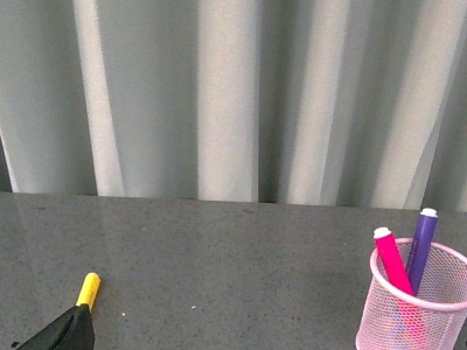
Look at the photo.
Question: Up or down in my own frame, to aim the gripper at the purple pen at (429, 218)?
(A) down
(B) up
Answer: A

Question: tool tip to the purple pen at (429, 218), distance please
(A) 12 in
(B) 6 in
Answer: A

